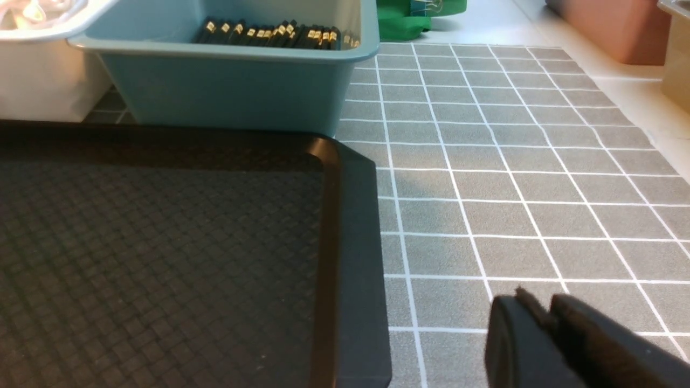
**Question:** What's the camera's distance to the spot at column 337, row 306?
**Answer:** Its depth is about 24.0 cm.

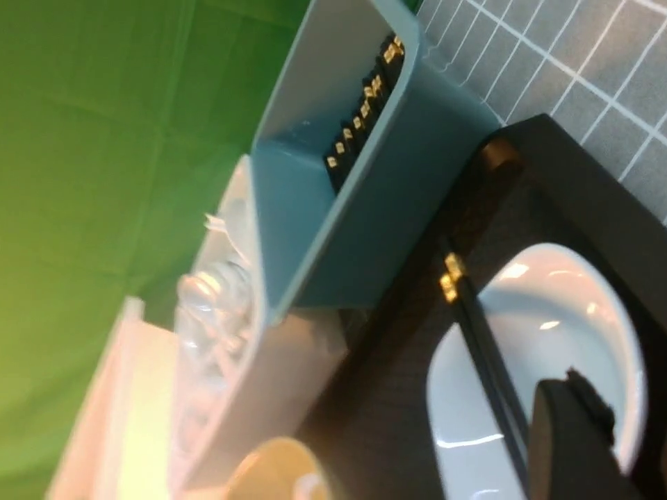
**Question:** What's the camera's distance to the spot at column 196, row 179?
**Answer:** Its depth is about 70.1 cm.

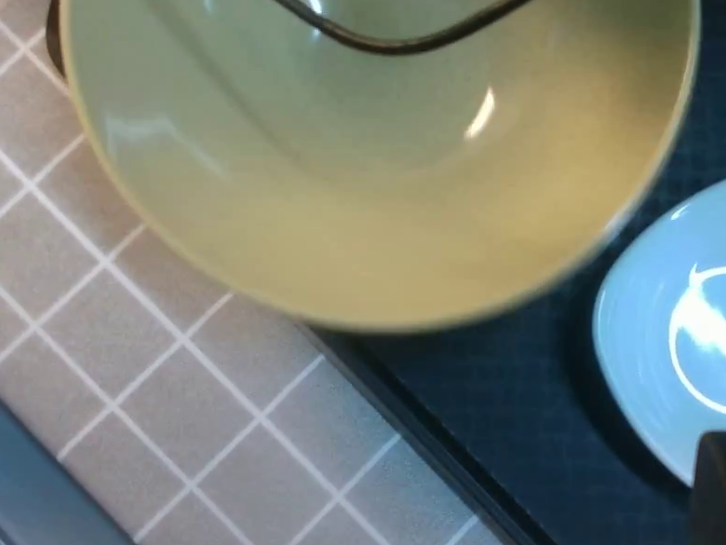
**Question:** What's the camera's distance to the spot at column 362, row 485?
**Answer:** Its depth is about 36.3 cm.

